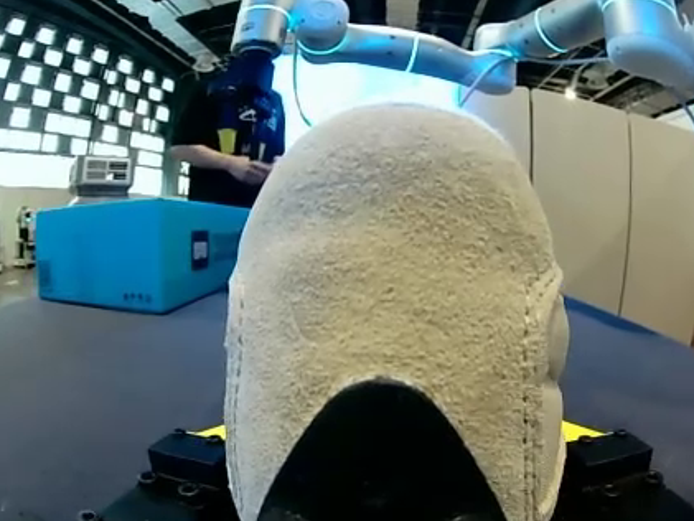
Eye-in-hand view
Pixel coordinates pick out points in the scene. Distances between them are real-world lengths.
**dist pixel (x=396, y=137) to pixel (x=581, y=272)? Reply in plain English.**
Just about 94.5 inches.

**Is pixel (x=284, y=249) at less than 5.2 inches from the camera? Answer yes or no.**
yes

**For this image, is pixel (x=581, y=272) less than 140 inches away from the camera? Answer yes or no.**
yes

